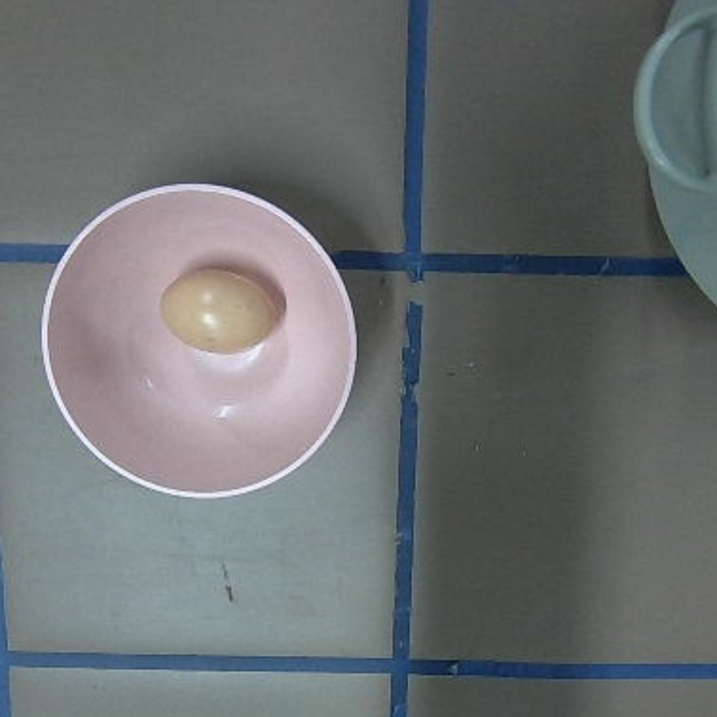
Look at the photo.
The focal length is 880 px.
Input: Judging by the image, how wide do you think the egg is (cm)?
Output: 4.2 cm
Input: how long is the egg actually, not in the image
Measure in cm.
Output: 6.1 cm
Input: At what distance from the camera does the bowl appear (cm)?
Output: 46.7 cm
